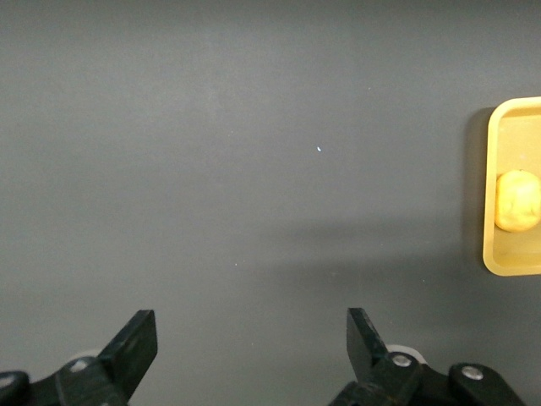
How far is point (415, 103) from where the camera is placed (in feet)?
1.583

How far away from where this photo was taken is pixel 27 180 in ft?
1.679

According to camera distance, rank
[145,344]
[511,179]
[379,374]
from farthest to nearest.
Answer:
[511,179], [145,344], [379,374]

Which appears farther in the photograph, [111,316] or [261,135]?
[111,316]

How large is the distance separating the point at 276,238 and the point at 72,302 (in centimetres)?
36.1

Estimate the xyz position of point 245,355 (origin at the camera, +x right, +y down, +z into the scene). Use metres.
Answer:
(-0.047, 0.253, 0.555)

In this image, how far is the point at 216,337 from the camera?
0.551 meters

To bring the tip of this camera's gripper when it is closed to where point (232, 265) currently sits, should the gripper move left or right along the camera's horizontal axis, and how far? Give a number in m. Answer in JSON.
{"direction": "left", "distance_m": 0.055}

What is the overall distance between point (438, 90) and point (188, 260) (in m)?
0.462

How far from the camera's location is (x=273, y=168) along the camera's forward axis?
50.2 cm

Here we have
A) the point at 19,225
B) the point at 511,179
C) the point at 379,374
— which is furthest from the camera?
the point at 19,225

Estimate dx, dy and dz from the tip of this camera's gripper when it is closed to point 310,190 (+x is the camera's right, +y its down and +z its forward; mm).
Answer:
(68, -87, 342)

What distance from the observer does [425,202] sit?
0.507 meters

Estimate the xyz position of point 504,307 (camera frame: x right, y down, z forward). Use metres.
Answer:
(0.379, 0.165, 0.533)

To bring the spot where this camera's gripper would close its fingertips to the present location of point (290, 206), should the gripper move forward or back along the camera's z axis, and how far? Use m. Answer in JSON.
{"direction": "forward", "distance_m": 0.347}

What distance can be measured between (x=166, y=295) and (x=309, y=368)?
273 mm

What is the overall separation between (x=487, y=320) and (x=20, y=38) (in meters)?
0.845

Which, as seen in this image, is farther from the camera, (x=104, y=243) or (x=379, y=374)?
(x=104, y=243)

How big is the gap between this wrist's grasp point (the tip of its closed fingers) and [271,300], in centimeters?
38.5

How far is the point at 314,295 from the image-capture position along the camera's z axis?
0.535 m

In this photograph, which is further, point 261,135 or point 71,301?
point 71,301

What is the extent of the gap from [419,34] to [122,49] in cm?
43.2

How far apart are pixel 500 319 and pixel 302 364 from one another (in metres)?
0.337

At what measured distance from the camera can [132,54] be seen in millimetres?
477

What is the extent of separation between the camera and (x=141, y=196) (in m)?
0.513

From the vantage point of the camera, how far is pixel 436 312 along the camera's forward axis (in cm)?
53.6

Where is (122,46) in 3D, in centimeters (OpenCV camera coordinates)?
(-22.1, -23.4, 47.6)
